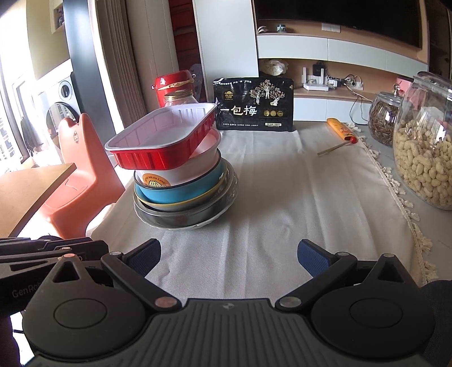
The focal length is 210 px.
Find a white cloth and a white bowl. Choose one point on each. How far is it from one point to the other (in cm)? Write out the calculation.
White cloth: pixel (335, 200), depth: about 35.2 cm
White bowl: pixel (204, 157), depth: about 27.4 cm
Difference across the image: about 23.5 cm
Depth difference = 35.2 - 27.4 = 7.8 cm
Distance = sqrt(difference across the image^2 + depth difference^2) = sqrt(23.5^2 + 7.8^2) = 24.8 cm
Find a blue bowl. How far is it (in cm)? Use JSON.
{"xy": [189, 190], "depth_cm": 27.9}
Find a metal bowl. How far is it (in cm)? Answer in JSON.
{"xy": [162, 219], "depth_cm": 29.1}
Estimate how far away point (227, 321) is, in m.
0.048
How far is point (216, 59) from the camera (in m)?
1.456
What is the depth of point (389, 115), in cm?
44.2
